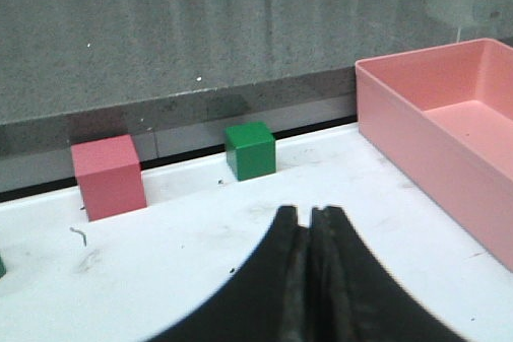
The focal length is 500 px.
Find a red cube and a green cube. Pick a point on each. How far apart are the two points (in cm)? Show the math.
Red cube: at (106, 163), depth: about 50.4 cm
Green cube: at (250, 146), depth: about 56.7 cm
Offset in the image plane: about 13.7 cm
Depth offset = 56.7 - 50.4 = 6.3 cm
Straight-line distance = sqrt(offset in the image plane^2 + depth offset^2) = sqrt(13.7^2 + 6.3^2) = 15.1 cm
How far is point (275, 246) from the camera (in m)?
0.098
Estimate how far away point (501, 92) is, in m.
0.738
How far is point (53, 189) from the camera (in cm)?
56.3
